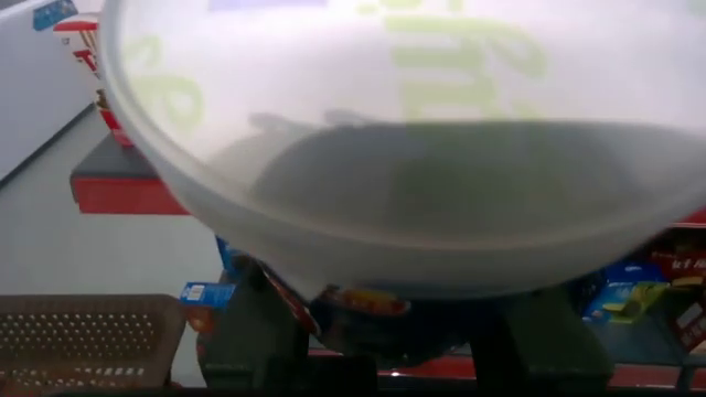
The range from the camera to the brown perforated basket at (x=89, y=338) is 340 millimeters.
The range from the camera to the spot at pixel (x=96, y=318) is 325 millimeters.
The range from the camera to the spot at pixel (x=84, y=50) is 352 millimeters.
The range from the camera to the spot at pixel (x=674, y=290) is 688 millimeters.
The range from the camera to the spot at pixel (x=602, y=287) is 619 millimeters.
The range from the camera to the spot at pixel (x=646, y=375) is 642 millimeters.
